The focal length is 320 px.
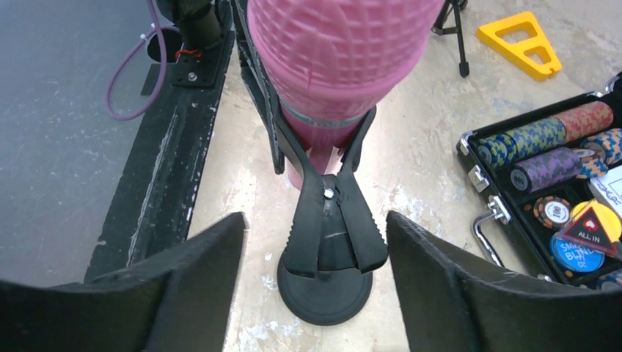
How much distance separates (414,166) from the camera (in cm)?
42.7

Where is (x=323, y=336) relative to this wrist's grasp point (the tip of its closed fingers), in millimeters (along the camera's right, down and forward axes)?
(9, 145, 198)

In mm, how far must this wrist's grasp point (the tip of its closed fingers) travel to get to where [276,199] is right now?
275

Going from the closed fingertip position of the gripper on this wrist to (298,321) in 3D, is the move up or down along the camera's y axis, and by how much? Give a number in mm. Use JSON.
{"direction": "down", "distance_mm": 132}

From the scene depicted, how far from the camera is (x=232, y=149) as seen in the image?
45.5cm

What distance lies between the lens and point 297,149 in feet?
0.519

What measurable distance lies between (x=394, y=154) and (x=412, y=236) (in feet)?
1.087

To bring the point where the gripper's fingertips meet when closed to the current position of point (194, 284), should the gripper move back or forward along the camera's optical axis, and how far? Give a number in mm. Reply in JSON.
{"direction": "back", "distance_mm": 59}

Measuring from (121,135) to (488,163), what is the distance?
504 millimetres

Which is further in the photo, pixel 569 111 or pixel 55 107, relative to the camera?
pixel 55 107

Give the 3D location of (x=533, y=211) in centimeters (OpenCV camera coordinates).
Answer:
(26.0, 3.7, 37.8)

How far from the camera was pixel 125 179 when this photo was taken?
43.6cm

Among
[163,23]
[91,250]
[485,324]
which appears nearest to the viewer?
[485,324]

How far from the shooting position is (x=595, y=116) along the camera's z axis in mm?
391

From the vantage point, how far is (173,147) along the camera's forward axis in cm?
45.7

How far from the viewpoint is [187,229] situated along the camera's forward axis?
15.98 inches

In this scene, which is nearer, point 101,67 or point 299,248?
point 299,248

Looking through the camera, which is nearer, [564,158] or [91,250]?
[564,158]

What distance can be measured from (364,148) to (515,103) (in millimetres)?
234

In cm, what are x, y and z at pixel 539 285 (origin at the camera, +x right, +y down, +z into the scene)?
(5.3, 2.5, 7.6)

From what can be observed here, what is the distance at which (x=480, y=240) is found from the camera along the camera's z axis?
0.372 meters

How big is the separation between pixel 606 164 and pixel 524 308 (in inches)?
18.03

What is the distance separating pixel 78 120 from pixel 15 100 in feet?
0.419

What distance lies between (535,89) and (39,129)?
2.466 feet

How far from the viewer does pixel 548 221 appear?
1.208 ft

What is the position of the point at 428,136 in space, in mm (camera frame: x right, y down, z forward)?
(157, -62, 445)

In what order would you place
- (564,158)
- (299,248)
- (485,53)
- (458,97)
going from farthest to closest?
1. (485,53)
2. (458,97)
3. (564,158)
4. (299,248)
